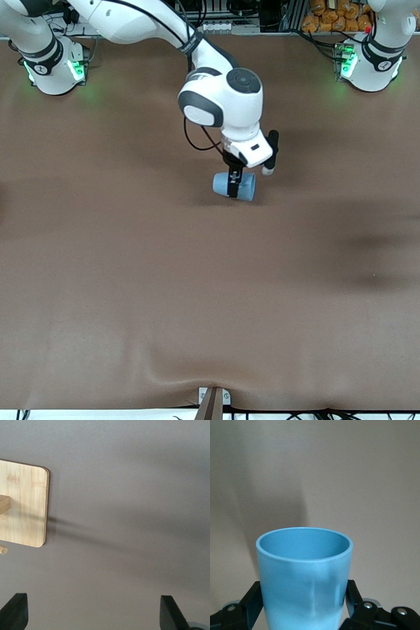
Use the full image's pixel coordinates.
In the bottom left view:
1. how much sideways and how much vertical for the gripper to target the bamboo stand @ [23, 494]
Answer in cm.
left by 14.5 cm / up by 9.2 cm
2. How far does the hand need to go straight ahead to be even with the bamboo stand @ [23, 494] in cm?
25.3 cm
